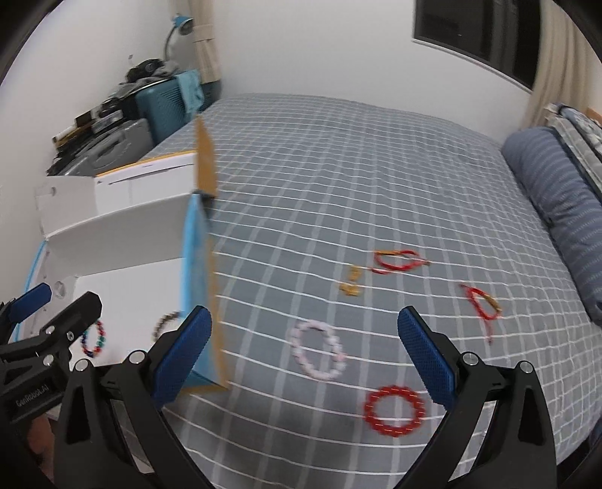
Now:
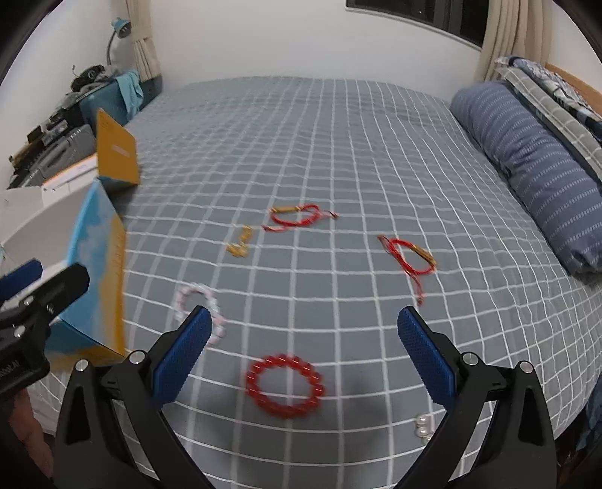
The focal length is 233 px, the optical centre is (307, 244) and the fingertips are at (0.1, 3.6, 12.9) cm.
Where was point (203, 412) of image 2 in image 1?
[323, 440]
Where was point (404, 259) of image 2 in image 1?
[480, 306]
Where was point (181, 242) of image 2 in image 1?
[288, 273]
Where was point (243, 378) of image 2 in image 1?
[362, 407]
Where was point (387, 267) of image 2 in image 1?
[468, 312]
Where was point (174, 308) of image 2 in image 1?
[291, 343]
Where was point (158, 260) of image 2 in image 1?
[264, 291]
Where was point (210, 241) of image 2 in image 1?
[320, 277]
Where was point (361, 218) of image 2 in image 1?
[445, 266]
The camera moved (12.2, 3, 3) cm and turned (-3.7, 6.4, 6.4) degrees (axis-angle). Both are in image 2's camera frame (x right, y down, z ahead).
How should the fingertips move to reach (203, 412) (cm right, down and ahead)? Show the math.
Same point in image 1: (323, 440)
Lens distortion: too large to triangulate
Depth by eye ≈ 16.8 cm
Right of the camera ≈ -10.3 cm
Down from the camera ≈ 16.7 cm
Offset = (right, down, depth) − fingertips = (-10.3, 16.7, 16.8) − (0.1, 3.6, 12.9) = (-10.4, 13.1, 3.9) cm
Would closing now pinch that exact spot? no
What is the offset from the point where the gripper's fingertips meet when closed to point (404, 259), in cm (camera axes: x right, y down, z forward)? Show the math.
Same point in image 1: (480, 306)
Lens distortion: too large to triangulate
Depth by eye ≈ 29.8 cm
Right of the camera ≈ 13.3 cm
Down from the camera ≈ 2.0 cm
Offset = (right, down, depth) − fingertips = (13.3, 2.0, 29.8) − (0.1, 3.6, 12.9) = (13.2, -1.6, 16.9) cm
Would closing now pinch that exact spot? no
